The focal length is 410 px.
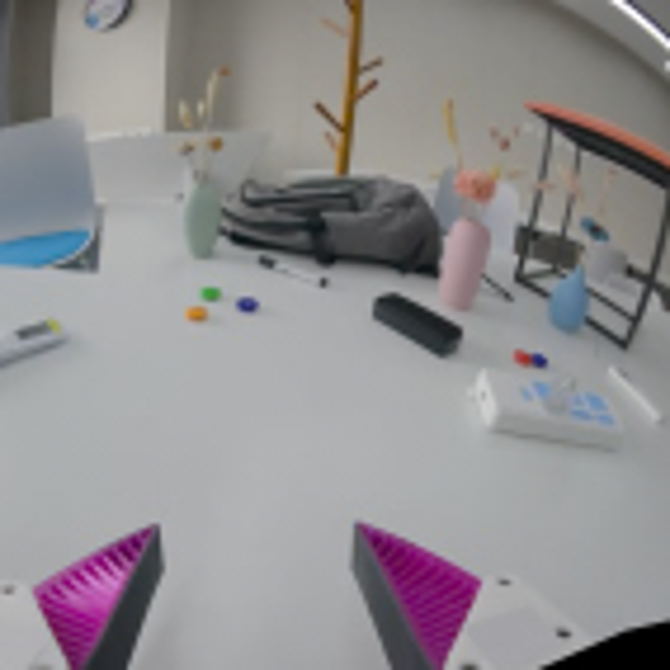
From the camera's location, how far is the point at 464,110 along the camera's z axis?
96.84 inches

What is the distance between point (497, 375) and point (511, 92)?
2.821 metres

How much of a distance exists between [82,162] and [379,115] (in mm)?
2124

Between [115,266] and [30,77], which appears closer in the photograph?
[115,266]

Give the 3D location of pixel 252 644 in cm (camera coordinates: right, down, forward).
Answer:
(-4.0, 17.9, 18.7)

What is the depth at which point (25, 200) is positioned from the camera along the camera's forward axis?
939 mm

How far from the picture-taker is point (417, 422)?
1.352 feet

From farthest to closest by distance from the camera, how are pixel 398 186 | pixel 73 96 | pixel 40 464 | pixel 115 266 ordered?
pixel 73 96, pixel 398 186, pixel 115 266, pixel 40 464

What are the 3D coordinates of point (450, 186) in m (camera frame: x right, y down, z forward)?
(0.510, -0.633, 1.636)

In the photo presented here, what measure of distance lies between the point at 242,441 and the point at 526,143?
119.17 inches

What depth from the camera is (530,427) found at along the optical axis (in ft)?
1.356

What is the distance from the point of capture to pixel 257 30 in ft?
7.389

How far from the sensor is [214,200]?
0.710 m

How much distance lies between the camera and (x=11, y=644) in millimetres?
47

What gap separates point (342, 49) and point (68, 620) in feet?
9.944

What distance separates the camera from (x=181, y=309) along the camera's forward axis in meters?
0.549

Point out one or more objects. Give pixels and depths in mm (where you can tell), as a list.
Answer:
- wooden coat stand (351, 49): 1125 mm
- large white table (299, 441): 357 mm
- wall clock (106, 7)

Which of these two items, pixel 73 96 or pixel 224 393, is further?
pixel 73 96
